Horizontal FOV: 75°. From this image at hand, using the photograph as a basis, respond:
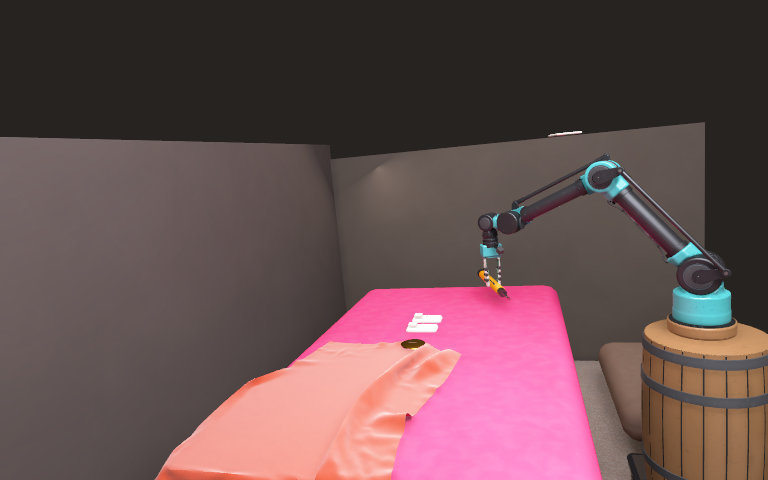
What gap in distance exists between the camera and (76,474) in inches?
57.57

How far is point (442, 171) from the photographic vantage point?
130.22 inches

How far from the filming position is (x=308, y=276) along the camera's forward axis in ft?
10.050

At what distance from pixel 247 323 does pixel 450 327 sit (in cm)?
103.2

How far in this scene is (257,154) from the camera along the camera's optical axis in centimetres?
254.6

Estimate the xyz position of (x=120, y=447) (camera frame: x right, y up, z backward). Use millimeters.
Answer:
(-851, -670, -1621)

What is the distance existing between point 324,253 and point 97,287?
71.91 inches

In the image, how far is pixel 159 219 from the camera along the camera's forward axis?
1.844 meters

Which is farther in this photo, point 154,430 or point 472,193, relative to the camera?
point 472,193

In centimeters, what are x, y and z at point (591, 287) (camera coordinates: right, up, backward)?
(131.6, -30.1, -318.5)

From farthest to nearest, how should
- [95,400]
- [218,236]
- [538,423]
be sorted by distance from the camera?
[218,236]
[95,400]
[538,423]

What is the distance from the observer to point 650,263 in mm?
3070

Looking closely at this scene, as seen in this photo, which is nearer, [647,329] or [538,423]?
[538,423]

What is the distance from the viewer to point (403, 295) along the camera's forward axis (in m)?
2.379

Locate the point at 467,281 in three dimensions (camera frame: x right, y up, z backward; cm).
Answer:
(56.4, -28.0, -339.0)

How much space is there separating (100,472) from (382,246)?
2246mm

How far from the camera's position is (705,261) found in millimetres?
1589

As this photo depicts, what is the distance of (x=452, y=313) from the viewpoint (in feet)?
6.680

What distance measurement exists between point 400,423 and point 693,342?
103.0cm

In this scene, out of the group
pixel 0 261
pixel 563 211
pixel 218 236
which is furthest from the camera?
pixel 563 211

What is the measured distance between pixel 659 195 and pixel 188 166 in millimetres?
2616

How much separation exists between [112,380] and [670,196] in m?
2.996

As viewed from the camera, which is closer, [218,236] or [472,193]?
[218,236]
